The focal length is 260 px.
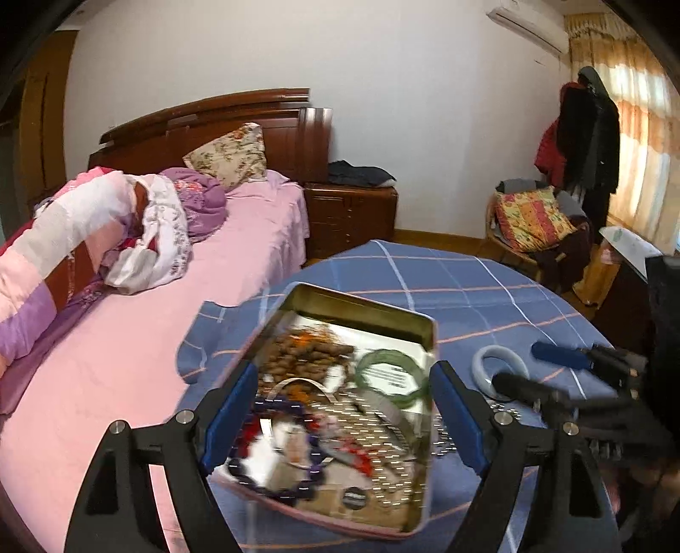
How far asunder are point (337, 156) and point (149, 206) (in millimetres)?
1316

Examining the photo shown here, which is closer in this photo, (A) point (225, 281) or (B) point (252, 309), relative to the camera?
(B) point (252, 309)

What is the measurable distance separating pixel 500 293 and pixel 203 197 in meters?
0.925

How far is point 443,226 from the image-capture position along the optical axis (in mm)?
1945

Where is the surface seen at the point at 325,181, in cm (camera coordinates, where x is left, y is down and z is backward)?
(10.1, -66.6, -145.4)

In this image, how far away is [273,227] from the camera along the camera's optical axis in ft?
2.970

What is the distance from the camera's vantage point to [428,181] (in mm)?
1735

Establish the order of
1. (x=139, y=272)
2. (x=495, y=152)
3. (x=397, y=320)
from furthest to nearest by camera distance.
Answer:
(x=495, y=152)
(x=139, y=272)
(x=397, y=320)

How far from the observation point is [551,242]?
970 millimetres

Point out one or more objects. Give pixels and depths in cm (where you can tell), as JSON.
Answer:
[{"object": "jewelry tin", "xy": [374, 304], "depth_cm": 25.6}, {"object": "purple bead bracelet", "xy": [276, 451]}]

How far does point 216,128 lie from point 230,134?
0.558 ft

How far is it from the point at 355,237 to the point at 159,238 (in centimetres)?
112.2

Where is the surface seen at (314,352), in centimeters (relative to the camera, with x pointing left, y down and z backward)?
(2.5, 5.2, -22.8)

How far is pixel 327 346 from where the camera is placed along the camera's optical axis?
233 millimetres

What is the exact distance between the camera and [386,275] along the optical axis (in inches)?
14.52

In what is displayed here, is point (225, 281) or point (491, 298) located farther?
point (225, 281)

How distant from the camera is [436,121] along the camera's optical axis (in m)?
1.465

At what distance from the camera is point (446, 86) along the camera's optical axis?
1.299 meters
